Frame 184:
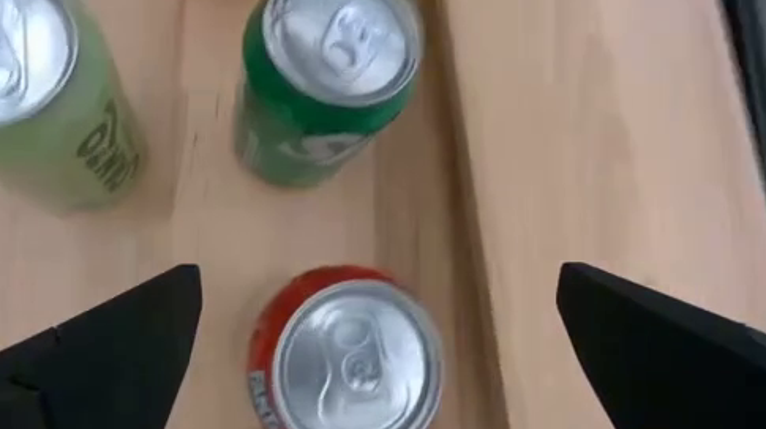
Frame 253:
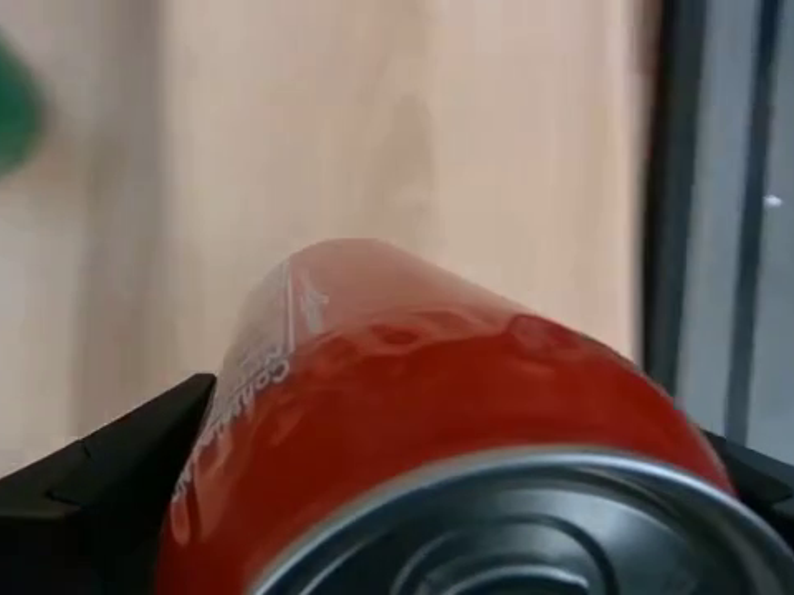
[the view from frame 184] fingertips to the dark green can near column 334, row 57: 1 cm left, 4 cm up and 8 cm forward
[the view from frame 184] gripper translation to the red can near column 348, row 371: 1 cm left, 5 cm down and 3 cm forward
